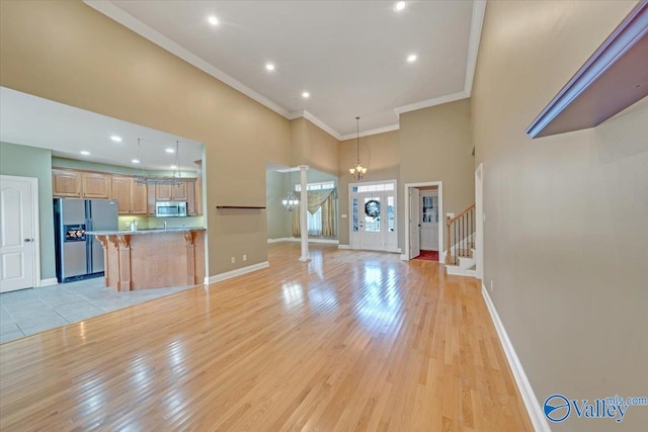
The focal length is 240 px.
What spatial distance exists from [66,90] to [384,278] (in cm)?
573

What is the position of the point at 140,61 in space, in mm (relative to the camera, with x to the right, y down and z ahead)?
(-2892, -2438, 3734)

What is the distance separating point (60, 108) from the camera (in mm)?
3111

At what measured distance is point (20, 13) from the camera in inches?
105

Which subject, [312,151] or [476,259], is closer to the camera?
[476,259]

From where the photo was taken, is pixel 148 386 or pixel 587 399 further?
pixel 148 386

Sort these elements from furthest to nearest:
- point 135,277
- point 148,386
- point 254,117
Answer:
point 254,117 → point 135,277 → point 148,386

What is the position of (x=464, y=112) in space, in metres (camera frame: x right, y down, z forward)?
(3.58, -2.63, 6.05)

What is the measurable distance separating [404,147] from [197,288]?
6.29m

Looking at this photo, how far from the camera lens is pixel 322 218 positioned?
1102cm

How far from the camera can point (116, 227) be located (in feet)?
19.7

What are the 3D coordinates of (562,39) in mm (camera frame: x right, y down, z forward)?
(1294, -956, 1287)

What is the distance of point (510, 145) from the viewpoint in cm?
226

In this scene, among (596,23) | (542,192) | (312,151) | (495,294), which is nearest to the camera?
(596,23)

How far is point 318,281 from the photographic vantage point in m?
4.90

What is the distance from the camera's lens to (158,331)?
114 inches

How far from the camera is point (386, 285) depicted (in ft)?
14.9

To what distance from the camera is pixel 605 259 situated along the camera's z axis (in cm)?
95

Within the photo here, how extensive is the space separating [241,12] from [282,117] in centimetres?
333

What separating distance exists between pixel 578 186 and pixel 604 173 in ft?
0.69

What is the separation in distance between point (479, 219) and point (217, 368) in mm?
4674

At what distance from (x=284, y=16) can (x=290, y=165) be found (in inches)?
151
